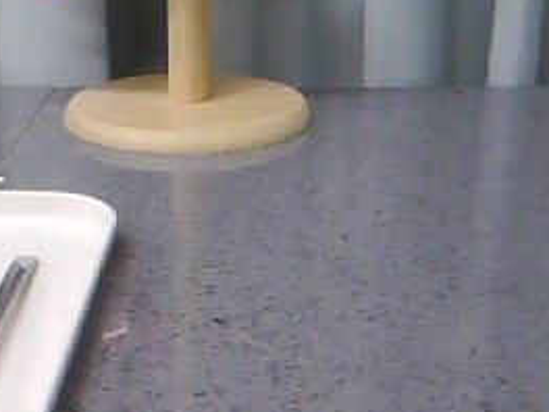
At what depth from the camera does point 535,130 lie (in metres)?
0.619

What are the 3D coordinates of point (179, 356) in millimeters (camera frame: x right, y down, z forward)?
(-32, 51, 345)

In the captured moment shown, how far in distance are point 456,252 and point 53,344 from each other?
179 mm

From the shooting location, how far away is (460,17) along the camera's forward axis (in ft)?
2.324

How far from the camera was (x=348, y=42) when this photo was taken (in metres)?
0.711

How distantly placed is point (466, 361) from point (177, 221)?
0.165m

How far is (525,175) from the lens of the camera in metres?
0.538

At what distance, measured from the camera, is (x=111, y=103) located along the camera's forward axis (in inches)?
24.48

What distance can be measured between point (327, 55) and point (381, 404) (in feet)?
1.400

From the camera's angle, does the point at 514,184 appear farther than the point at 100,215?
Yes

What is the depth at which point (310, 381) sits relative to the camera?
1.087 ft

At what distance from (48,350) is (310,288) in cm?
11.0

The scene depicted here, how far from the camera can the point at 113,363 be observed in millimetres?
338

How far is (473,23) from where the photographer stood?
71.0 centimetres

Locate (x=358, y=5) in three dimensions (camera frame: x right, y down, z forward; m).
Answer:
(0.055, -0.134, 0.703)

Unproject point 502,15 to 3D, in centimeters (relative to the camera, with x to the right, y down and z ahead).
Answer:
(14.8, -12.4, 69.9)

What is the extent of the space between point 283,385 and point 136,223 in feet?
0.515

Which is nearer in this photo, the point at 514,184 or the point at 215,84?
the point at 514,184

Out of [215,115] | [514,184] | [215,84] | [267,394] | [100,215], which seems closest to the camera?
[267,394]

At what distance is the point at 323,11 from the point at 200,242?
0.308 metres

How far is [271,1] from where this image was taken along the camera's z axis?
70.1 centimetres

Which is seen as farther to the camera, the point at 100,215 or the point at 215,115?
the point at 215,115

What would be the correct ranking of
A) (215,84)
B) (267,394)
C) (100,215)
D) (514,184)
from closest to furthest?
1. (267,394)
2. (100,215)
3. (514,184)
4. (215,84)
